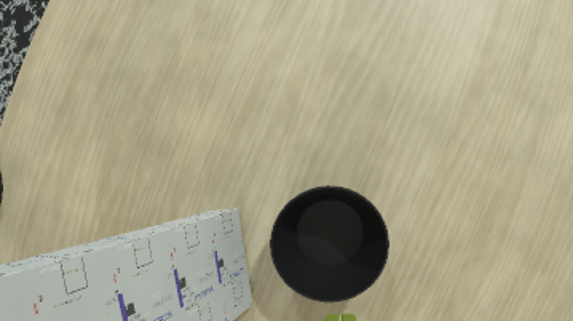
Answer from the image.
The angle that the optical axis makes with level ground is 84°.
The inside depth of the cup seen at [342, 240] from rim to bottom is 5.5 centimeters.
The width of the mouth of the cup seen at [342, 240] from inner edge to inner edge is 8.0 centimeters.
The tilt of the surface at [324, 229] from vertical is 90°.
